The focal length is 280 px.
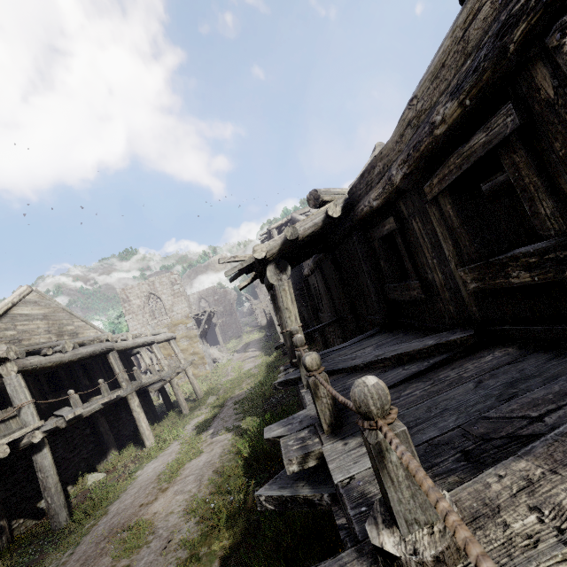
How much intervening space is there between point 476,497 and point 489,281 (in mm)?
2244

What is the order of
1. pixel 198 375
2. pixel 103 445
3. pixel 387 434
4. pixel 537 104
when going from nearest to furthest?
pixel 387 434, pixel 537 104, pixel 103 445, pixel 198 375

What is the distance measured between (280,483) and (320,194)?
213 inches

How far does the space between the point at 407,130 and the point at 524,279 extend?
227 cm

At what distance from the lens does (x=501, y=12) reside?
213 centimetres

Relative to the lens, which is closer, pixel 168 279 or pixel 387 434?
pixel 387 434

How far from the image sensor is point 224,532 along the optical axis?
16.3 ft

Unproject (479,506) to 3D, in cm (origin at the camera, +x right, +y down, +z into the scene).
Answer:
(95, 108, 137)

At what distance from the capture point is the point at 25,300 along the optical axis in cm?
1294

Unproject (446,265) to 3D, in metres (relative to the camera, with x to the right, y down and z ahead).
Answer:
(2.16, -0.24, 3.77)

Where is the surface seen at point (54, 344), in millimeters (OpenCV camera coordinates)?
(-8886, 2355, 11000)

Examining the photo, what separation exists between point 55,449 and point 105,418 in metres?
3.21

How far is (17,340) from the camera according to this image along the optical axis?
11.9 metres

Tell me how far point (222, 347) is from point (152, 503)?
1176 inches

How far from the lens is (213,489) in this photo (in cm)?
645

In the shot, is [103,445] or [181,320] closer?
[103,445]

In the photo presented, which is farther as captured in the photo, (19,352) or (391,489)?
(19,352)

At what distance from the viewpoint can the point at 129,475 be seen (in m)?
9.76

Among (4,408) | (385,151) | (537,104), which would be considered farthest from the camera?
(4,408)

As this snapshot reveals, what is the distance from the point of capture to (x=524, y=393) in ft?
6.78

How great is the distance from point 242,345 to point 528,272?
39.7 m

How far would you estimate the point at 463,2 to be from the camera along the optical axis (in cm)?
246

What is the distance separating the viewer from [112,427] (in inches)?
557
